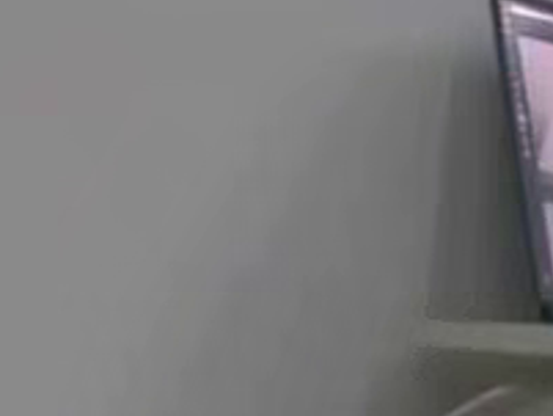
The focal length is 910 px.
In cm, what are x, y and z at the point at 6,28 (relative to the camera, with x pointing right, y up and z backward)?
(-17.5, 11.7, -57.9)

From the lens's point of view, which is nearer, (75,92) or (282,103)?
(75,92)

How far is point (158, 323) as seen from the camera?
607mm

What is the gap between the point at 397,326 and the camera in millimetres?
688

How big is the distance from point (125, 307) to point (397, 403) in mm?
216

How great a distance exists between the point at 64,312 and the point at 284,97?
0.22 meters

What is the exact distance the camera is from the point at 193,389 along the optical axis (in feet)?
2.01

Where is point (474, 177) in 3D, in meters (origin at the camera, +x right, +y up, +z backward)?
(0.142, 0.021, -0.733)

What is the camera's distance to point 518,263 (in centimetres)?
73.9

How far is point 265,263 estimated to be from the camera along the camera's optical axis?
64.7cm

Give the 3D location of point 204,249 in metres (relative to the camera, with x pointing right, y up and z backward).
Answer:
(-0.050, -0.028, -0.628)

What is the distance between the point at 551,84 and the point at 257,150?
0.703ft

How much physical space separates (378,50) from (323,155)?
91 millimetres

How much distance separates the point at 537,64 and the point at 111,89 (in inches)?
12.04

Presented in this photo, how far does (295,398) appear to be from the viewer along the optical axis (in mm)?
646

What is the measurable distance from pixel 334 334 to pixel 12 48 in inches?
11.76

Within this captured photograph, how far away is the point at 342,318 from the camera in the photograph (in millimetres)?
669

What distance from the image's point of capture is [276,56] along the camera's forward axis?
2.193 ft

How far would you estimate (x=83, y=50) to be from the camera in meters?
0.60
